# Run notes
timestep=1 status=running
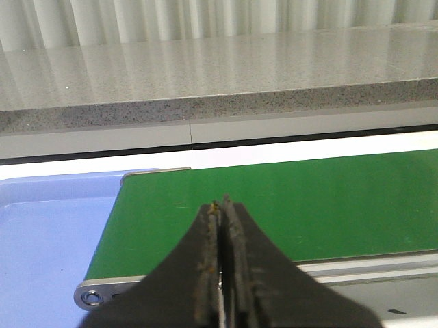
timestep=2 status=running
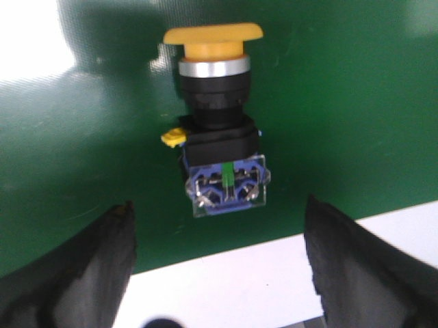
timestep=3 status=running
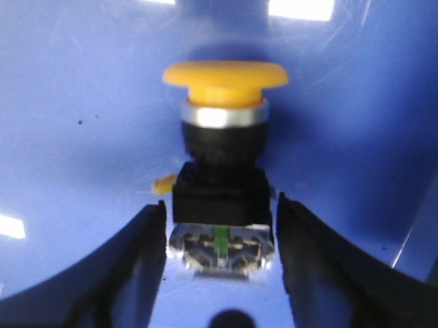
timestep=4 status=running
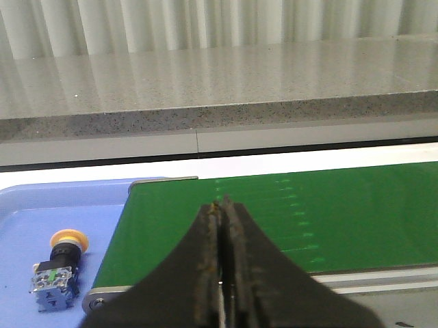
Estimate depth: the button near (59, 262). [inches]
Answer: 13.0 in.
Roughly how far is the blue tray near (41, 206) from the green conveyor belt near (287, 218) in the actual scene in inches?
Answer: 13.5 in.
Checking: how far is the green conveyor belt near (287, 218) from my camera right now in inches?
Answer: 12.2 in.
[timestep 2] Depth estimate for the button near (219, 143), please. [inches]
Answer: 5.5 in.
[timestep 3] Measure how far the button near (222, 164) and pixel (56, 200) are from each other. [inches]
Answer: 3.8 in.
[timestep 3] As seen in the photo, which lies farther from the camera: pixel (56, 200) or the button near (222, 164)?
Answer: Pixel (56, 200).
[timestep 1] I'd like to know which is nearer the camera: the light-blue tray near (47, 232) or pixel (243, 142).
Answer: The light-blue tray near (47, 232).
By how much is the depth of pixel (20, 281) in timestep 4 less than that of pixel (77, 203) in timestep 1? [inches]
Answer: 3.8 in.
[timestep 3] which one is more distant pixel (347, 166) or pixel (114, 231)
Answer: Pixel (114, 231).
